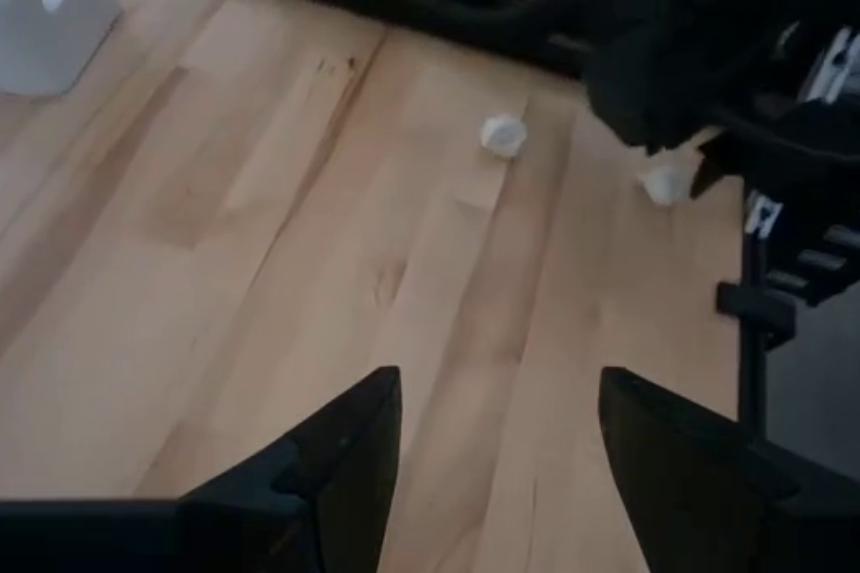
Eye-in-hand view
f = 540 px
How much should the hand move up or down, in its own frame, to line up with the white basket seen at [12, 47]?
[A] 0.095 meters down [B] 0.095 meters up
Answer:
[B] 0.095 meters up
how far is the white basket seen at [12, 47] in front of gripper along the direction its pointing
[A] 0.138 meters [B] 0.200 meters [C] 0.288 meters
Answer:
[C] 0.288 meters
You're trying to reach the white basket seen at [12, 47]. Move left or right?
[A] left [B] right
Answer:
[A] left
